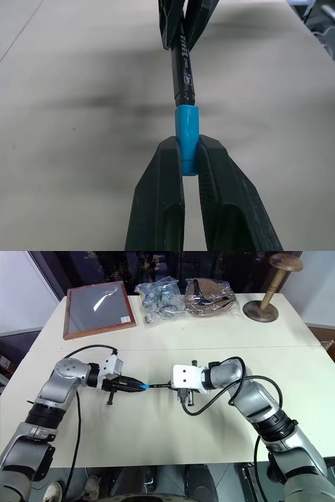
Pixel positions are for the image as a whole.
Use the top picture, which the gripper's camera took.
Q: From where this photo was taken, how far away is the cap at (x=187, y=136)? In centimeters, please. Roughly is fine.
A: 10 cm
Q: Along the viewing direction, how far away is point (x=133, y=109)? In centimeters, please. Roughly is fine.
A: 20 cm
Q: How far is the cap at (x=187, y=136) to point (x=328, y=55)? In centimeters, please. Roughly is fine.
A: 26 cm
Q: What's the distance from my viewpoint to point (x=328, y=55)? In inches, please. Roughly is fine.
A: 10 in
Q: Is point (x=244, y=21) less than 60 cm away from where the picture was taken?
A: yep
